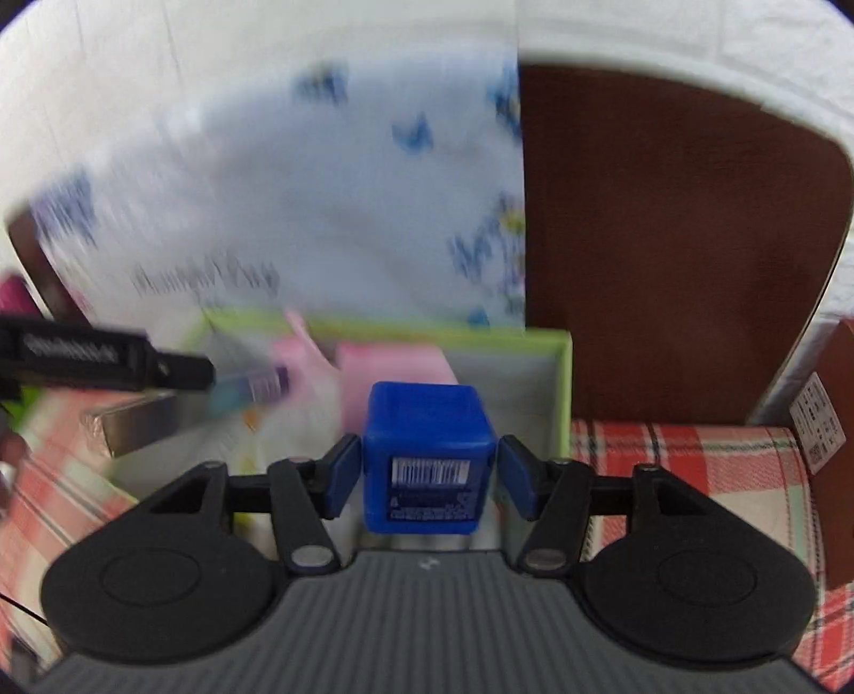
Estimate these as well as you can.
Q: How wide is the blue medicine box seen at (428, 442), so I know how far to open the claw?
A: about 4.1 cm
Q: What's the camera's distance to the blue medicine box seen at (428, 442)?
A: about 11.8 cm
